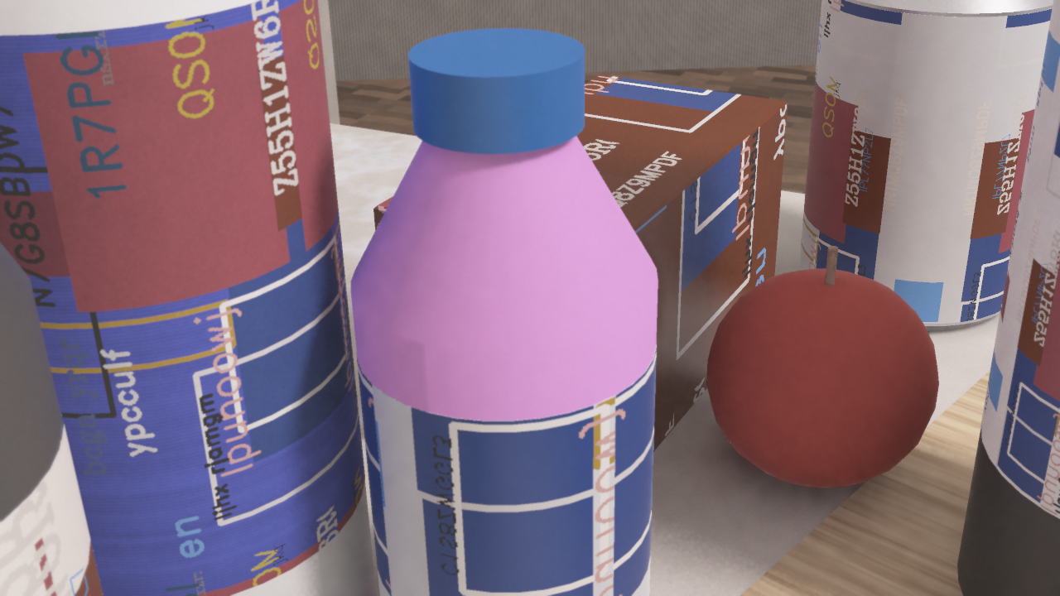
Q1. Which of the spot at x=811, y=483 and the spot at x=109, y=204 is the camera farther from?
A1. the spot at x=811, y=483

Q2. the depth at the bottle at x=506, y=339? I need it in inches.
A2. approx. 8.0 inches

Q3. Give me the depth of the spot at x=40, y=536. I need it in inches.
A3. approx. 5.8 inches

